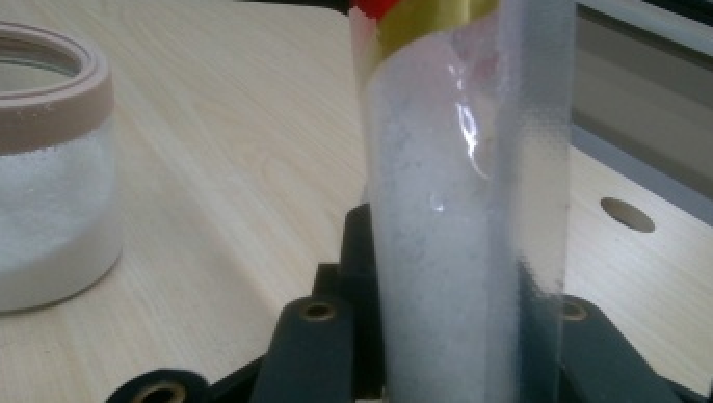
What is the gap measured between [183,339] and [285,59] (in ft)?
1.184

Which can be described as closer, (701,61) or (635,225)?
(635,225)

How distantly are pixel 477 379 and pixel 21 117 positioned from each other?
0.506 ft

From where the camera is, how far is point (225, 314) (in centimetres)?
20.9

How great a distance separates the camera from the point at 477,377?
6.0 cm

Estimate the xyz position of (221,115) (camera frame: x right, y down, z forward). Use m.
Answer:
(-0.105, -0.067, 0.358)

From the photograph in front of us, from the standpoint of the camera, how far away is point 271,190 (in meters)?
0.295

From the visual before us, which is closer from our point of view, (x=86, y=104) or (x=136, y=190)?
(x=86, y=104)

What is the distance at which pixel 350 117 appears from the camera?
40.9 centimetres

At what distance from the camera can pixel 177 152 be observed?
30.5cm

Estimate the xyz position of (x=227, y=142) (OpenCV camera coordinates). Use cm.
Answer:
(-9.2, -4.2, 32.9)

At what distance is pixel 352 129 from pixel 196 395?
0.340m

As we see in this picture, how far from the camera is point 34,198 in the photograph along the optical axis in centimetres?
16.6

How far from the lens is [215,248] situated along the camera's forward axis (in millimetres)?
242

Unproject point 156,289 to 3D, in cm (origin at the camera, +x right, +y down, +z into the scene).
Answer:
(-9.2, 4.1, 21.2)

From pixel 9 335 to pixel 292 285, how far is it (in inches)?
4.55

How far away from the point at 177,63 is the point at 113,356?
0.307 m

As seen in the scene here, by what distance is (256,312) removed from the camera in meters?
0.214

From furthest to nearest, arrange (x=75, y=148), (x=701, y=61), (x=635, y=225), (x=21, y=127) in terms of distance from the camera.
(x=701, y=61) > (x=635, y=225) > (x=75, y=148) > (x=21, y=127)

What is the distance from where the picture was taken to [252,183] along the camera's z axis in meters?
0.296

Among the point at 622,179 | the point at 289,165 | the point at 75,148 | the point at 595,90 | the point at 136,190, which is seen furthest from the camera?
the point at 595,90

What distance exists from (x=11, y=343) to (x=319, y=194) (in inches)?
6.92

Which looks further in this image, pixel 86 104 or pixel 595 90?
pixel 595 90
